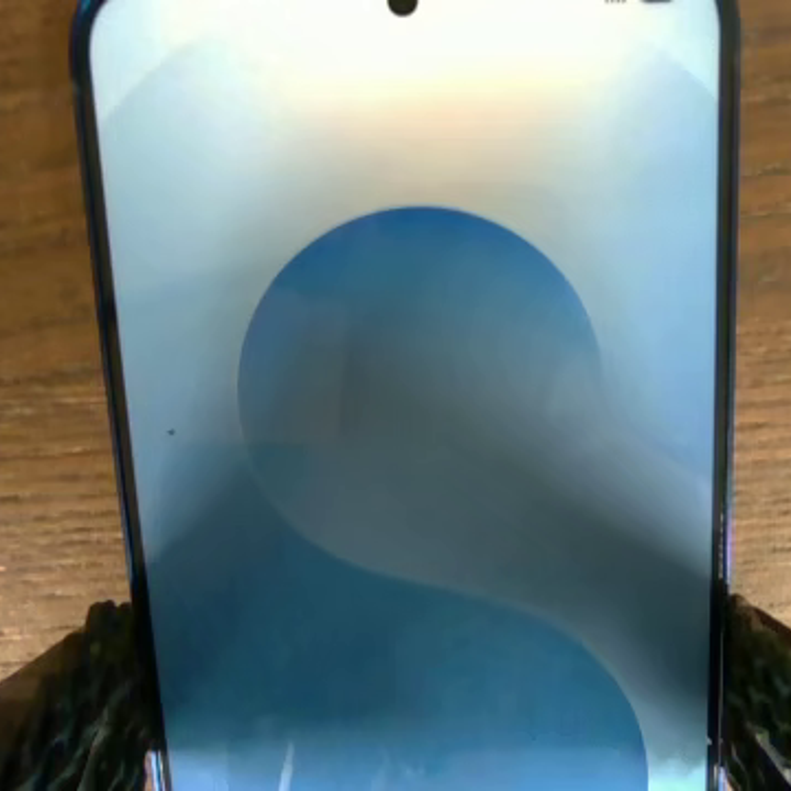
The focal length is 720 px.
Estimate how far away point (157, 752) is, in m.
0.090
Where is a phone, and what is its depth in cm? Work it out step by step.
Location: (409, 183)
Opposite edges: (108, 395), (730, 395)
Span in pixels = 730 - 108 = 622 px
Real span ≈ 7.4 cm
Distance = focal length · real span / span in pixels = 720 · 7.4 / 622 = 8.6 cm
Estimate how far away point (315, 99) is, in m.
0.079
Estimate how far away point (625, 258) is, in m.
0.082
